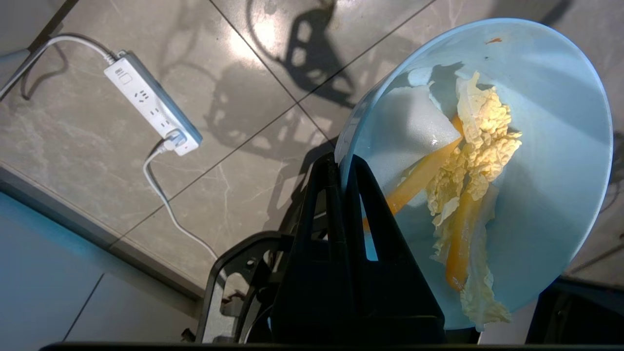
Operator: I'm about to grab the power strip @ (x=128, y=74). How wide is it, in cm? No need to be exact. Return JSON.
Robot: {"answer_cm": 6}
